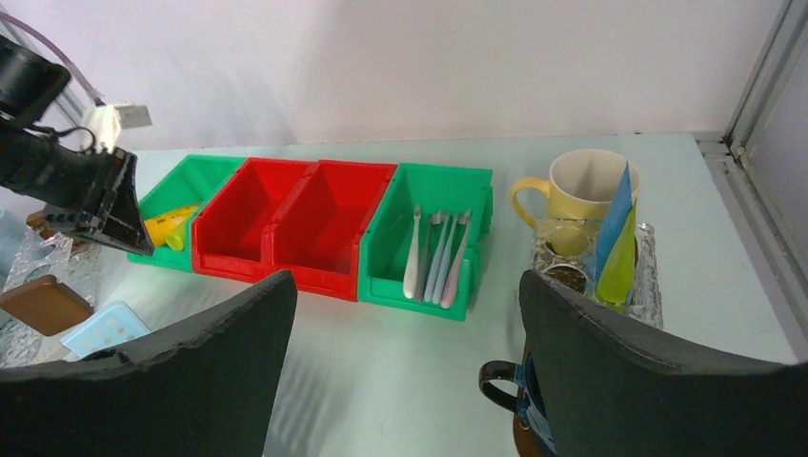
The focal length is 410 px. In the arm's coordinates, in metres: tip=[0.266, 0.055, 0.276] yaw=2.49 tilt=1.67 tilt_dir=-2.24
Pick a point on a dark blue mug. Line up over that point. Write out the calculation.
Dark blue mug: pixel (497, 370)
Going straight down, the gripper lands: below the image
Gap right in the image ~ 0.030 m
Gap up in the image ~ 0.043 m
Image right, in the arm's axes = (cos(yaw), sin(yaw)) = (cos(2.49), sin(2.49)) = (-0.795, 0.606)
Image up, in the arm's axes = (-sin(yaw), cos(yaw)) = (-0.606, -0.795)
Move = gap right * image right + gap up * image up = 0.030 * (-0.795, 0.606) + 0.043 * (-0.606, -0.795) = (-0.050, -0.016) m
New position = tip + move = (0.266, 0.055) + (-0.050, -0.016) = (0.216, 0.039) m
Length of the move = sqrt((-0.050)**2 + (-0.016)**2) = 0.052 m
Lined up to begin with (within 0.02 m)? 0.052 >= 0.02, so no
